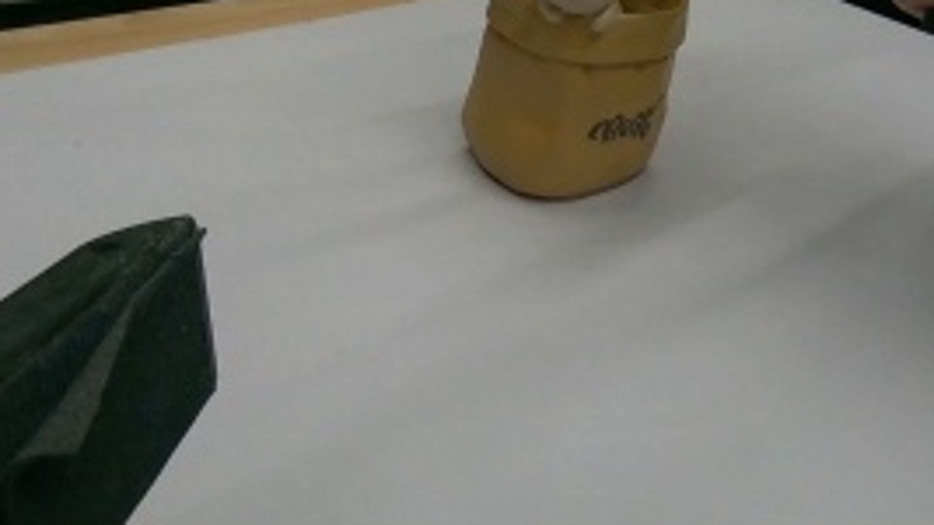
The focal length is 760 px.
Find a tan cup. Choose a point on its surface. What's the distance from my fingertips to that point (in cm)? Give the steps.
Where the fingertips would meet: pixel (569, 261), depth ~ 11.4 cm
Tan cup: pixel (568, 96), depth ~ 28.1 cm
Ahead = object depth - fingertip depth = 28.1 - 11.4 = 16.7 cm
Right of the fingertips ~ 1.4 cm
Down from the fingertips ~ -5.0 cm
Straight-line distance = sqrt(ahead**2 + right**2 + down**2) = sqrt(16.7**2 + 1.4**2 + (-5.0)**2) = 17.5 cm
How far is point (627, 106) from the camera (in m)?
0.292
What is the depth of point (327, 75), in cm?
38.1
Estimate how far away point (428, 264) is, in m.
0.268
